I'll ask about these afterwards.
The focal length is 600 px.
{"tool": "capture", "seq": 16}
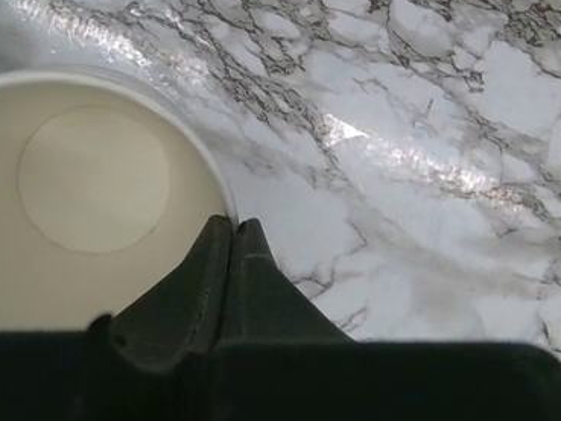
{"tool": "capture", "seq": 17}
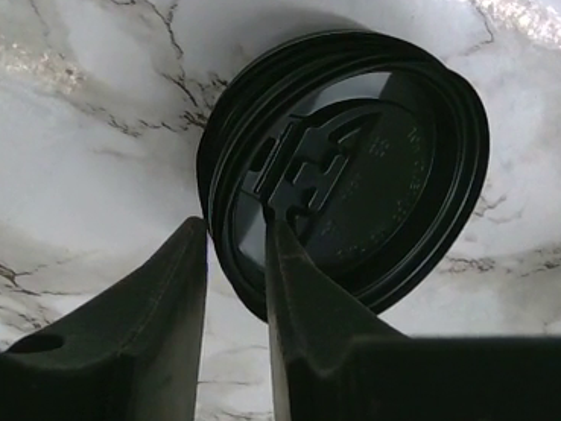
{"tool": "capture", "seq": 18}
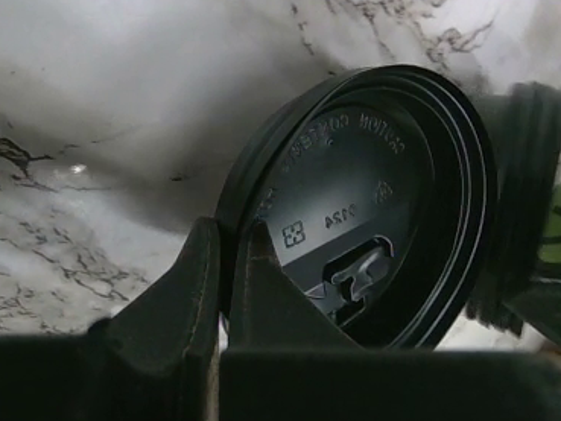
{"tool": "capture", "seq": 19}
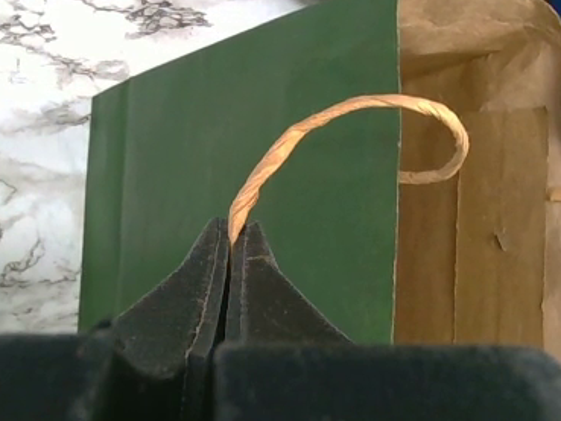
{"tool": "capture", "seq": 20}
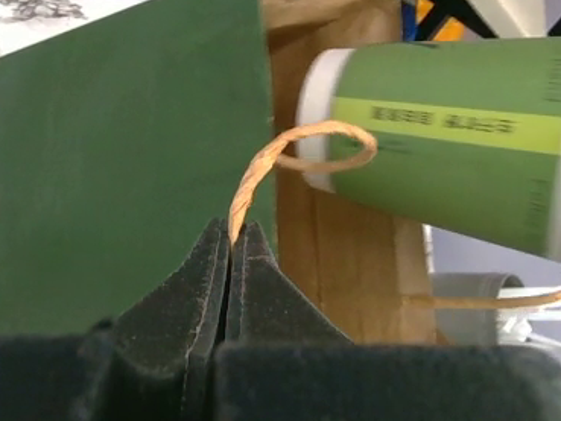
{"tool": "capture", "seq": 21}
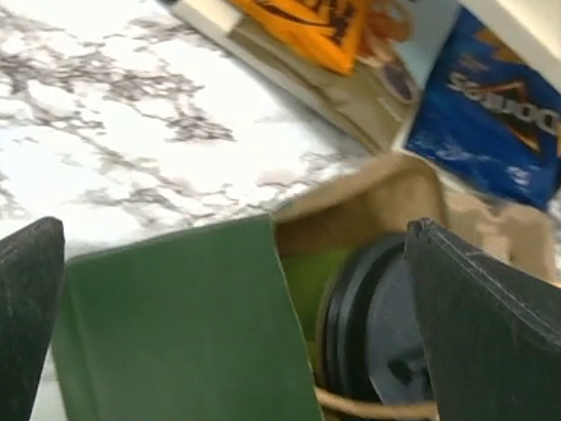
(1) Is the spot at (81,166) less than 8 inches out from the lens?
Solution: no
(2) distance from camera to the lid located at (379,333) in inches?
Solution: roughly 9.2 inches
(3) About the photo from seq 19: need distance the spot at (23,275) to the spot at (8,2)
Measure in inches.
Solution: roughly 6.8 inches
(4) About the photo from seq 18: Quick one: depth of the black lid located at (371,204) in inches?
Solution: roughly 6.7 inches
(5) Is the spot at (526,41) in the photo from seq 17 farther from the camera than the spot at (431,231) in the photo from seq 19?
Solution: no
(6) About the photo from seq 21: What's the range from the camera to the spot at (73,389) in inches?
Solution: roughly 15.1 inches
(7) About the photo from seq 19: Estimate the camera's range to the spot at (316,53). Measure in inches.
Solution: roughly 7.9 inches
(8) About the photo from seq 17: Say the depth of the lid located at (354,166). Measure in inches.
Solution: roughly 7.4 inches
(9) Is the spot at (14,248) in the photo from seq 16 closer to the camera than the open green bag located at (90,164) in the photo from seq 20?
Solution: yes
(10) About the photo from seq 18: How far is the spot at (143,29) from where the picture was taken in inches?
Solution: roughly 5.7 inches
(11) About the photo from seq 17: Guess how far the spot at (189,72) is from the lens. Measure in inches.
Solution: roughly 7.6 inches
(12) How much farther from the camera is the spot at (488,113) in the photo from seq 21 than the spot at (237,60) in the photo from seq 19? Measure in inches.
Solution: 16.9 inches
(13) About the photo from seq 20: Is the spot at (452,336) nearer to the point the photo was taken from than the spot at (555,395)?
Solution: no
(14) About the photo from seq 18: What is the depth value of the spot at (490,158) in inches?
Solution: roughly 6.8 inches
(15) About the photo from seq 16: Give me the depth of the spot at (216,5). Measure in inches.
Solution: roughly 11.2 inches
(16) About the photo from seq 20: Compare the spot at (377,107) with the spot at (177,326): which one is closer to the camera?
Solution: the spot at (177,326)
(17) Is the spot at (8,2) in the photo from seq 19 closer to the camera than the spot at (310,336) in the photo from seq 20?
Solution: no
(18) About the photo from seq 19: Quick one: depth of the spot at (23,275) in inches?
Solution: roughly 14.6 inches
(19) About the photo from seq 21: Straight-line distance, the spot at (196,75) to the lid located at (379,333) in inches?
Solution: roughly 14.1 inches
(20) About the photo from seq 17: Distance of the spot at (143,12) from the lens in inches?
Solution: roughly 7.1 inches
